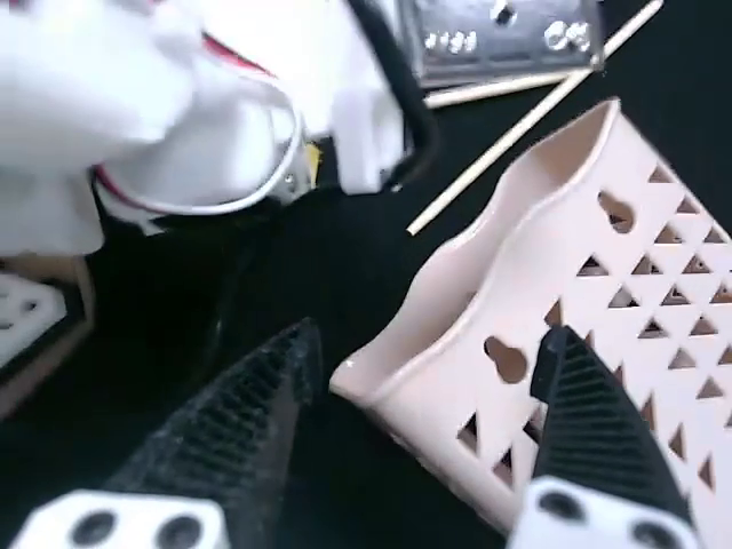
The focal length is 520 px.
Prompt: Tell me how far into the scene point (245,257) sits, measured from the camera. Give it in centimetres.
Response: 22.5

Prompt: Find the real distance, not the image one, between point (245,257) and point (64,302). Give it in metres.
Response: 0.070

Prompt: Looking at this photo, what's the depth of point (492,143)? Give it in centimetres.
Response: 26.8

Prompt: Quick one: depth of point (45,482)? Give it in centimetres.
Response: 18.9

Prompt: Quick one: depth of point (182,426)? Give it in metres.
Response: 0.096

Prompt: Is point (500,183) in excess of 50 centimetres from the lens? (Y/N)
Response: N

